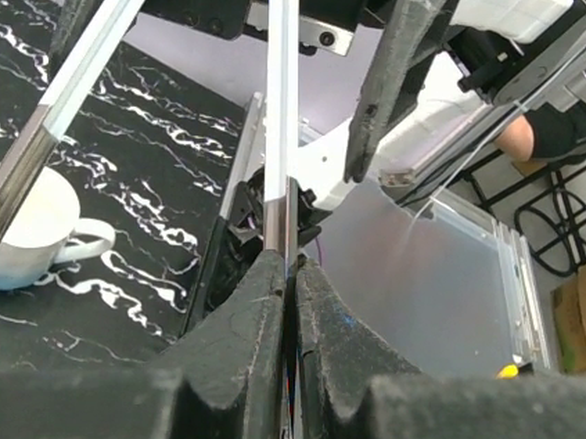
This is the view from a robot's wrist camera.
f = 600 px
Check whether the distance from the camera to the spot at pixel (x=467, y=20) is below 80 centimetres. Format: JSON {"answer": true}
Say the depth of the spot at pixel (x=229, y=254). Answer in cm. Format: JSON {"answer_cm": 69.8}
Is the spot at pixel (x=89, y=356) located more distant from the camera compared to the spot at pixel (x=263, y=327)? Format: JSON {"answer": true}
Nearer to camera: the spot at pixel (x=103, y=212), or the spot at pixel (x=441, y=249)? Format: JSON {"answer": "spot at pixel (x=103, y=212)"}
